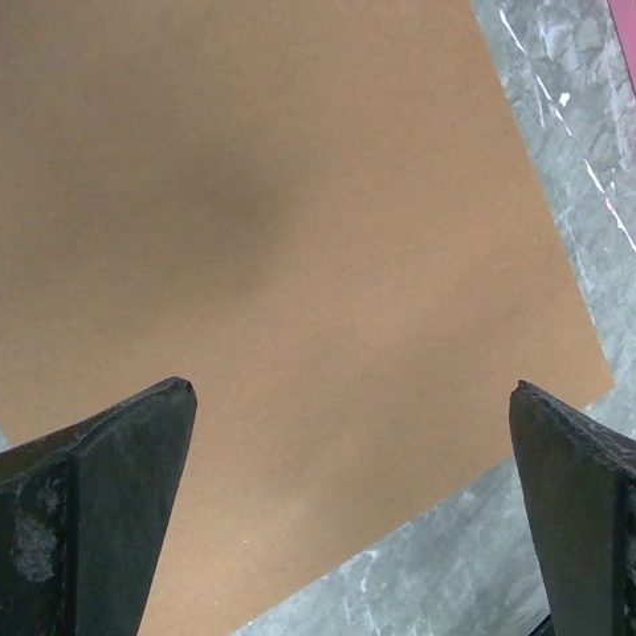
the brown backing board at (203,191) lateral side relative to the gripper	Left.
the brown backing board at (203,191) offset from fingertips along pointing direction	5.5 in.
